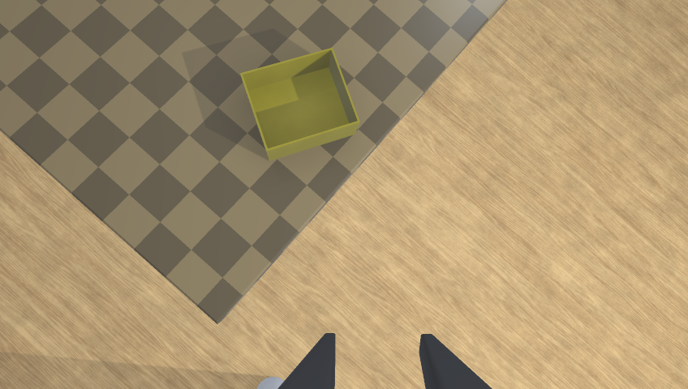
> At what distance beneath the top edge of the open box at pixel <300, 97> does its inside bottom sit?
3 centimeters.
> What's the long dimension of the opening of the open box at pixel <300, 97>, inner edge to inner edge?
8 centimeters.
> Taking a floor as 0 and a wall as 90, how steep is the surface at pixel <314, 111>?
0°.
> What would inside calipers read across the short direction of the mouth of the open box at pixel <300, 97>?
7 centimeters.
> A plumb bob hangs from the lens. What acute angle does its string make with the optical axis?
11°.
